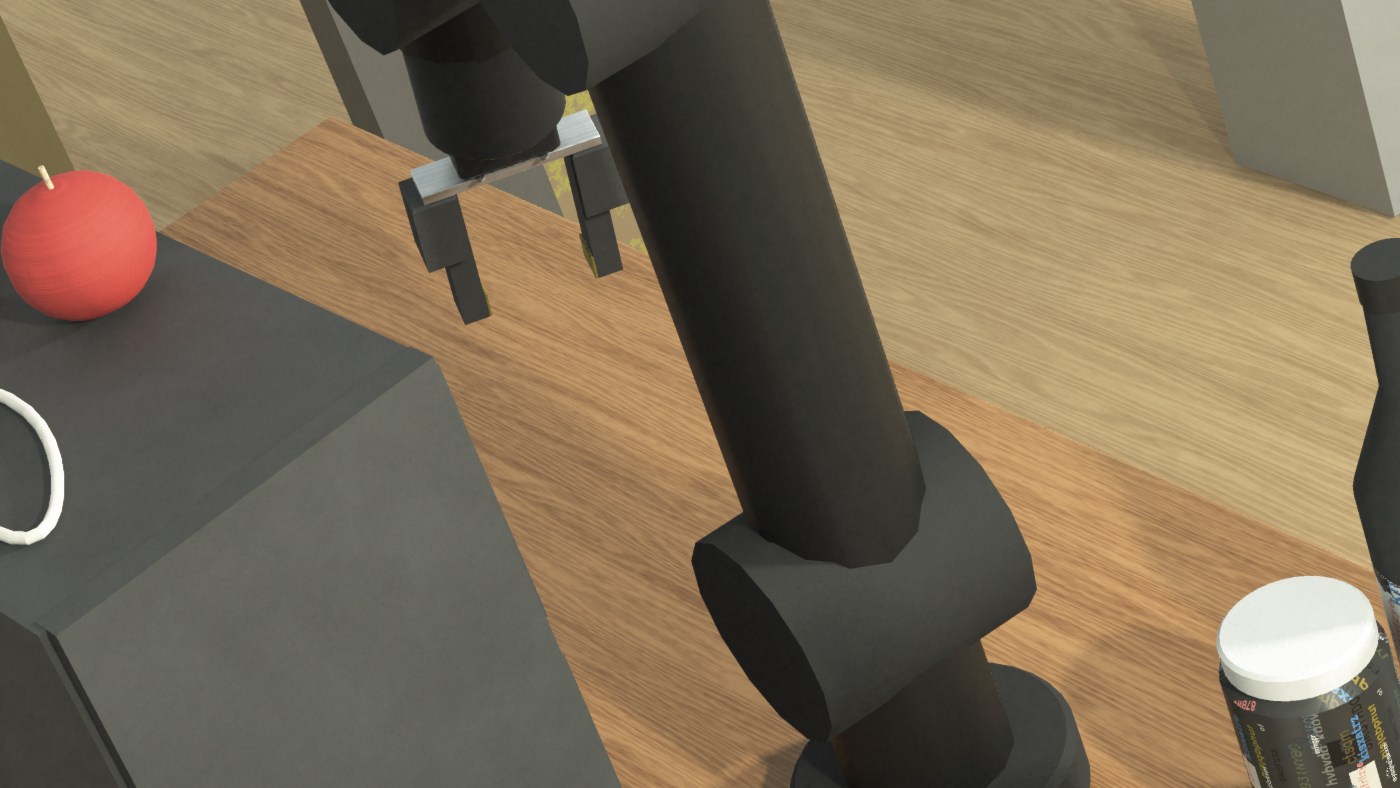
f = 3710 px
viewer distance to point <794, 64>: 4.16 meters
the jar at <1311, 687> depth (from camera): 1.59 meters
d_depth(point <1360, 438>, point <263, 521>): 1.94 meters
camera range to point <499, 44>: 1.77 meters
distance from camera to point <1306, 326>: 3.46 meters
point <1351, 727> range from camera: 1.60 meters
